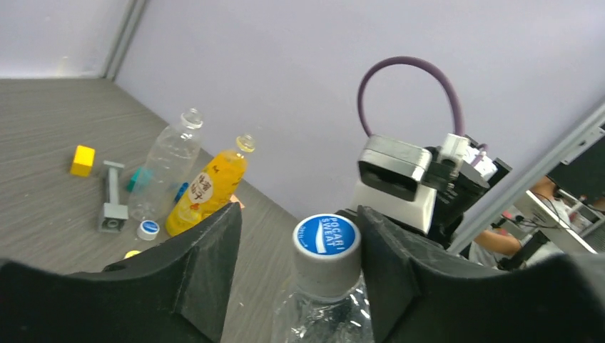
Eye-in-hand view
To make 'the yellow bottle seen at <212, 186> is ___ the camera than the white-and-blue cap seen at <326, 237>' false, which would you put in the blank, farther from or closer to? closer to
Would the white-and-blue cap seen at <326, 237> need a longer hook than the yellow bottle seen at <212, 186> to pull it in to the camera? no
